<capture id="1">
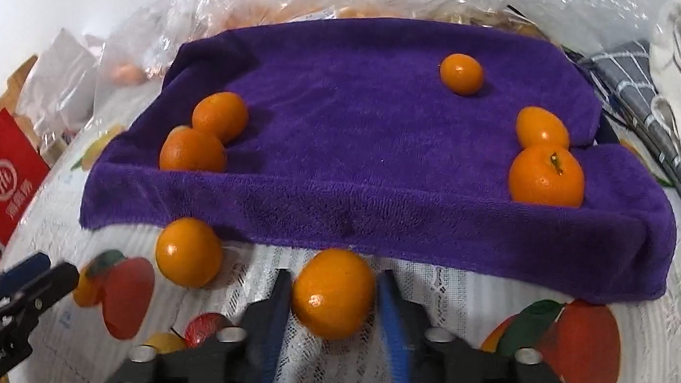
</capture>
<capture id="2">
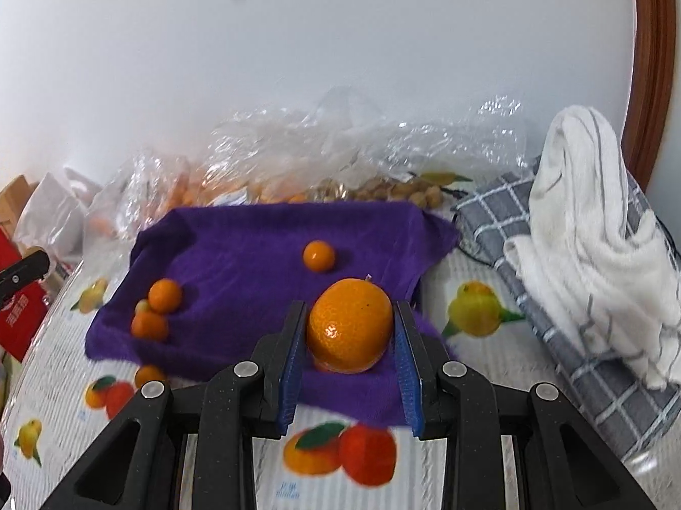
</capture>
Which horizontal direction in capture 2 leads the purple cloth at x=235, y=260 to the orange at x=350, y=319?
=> right
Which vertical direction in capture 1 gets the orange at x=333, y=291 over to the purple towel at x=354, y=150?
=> up
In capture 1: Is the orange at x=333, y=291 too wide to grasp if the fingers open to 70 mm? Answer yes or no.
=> no
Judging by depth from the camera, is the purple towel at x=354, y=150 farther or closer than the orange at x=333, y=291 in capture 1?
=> farther
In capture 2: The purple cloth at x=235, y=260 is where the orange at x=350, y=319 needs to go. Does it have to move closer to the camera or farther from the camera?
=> farther
